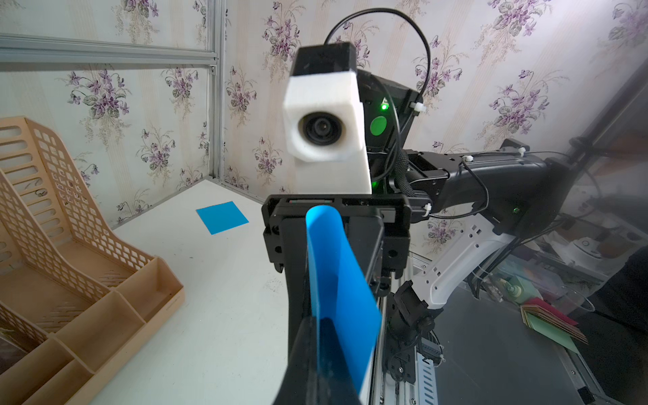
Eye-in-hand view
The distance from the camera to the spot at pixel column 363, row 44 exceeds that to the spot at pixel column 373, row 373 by 147 mm.
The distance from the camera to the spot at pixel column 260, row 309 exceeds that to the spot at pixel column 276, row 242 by 353 mm.
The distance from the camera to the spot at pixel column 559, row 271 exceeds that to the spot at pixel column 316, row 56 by 902 mm.
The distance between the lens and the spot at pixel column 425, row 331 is 493 mm.
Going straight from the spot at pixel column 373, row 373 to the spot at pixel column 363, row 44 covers 758 mm.
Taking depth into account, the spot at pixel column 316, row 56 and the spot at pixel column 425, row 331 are 559 mm apart.
